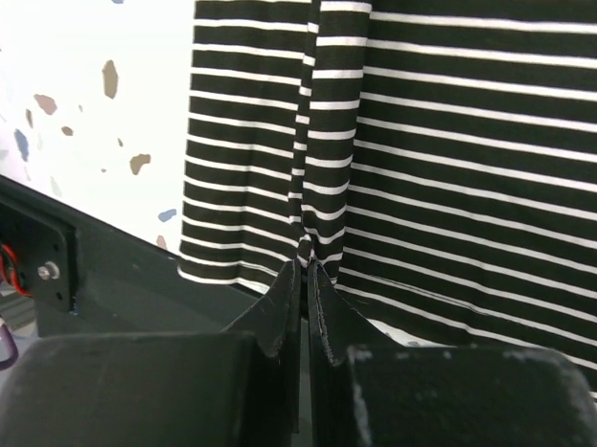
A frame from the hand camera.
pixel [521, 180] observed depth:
14 cm
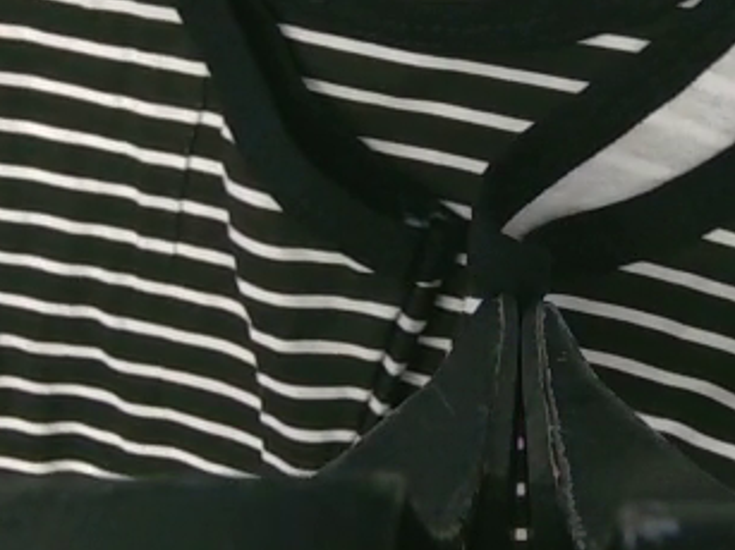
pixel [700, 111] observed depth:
17 cm
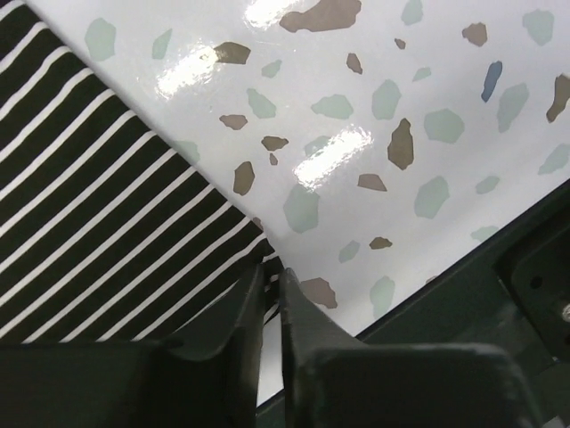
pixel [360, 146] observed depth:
15 cm
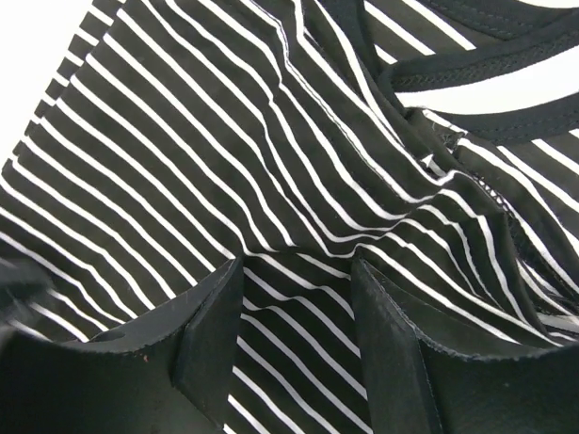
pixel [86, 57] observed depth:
15 cm
